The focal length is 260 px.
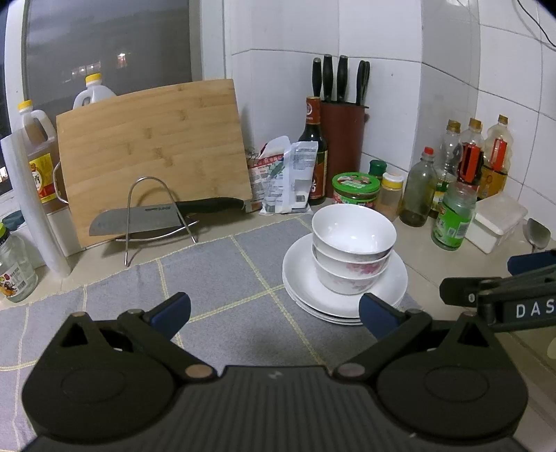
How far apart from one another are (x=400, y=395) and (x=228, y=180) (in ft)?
1.57

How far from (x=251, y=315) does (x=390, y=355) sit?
11.67 inches

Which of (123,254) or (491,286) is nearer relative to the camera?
(491,286)

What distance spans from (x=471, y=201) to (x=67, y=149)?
0.74 meters

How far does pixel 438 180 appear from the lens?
1.622ft

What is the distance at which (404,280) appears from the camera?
327mm

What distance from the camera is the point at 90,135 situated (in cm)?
34.6

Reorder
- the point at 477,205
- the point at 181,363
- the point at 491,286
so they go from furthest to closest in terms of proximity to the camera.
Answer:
1. the point at 477,205
2. the point at 491,286
3. the point at 181,363

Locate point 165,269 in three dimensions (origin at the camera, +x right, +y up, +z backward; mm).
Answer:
(-189, -66, -415)

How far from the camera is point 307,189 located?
543 mm

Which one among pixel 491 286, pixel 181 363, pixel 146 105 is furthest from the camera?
pixel 146 105

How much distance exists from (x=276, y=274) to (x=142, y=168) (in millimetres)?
297

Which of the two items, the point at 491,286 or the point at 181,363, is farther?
the point at 491,286

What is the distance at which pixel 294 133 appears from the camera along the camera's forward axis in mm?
608

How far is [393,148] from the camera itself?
52.5 cm

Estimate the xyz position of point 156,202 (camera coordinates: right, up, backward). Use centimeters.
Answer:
(-21.2, 5.3, -42.9)

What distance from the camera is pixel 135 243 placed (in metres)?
0.48

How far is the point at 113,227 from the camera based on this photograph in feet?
1.30

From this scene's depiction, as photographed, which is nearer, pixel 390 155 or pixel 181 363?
pixel 181 363

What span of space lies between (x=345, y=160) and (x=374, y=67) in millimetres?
242

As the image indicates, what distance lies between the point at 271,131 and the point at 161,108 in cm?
26.8

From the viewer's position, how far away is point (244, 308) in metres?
0.35

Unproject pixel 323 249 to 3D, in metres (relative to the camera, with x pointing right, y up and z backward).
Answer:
(0.058, -0.021, -0.307)
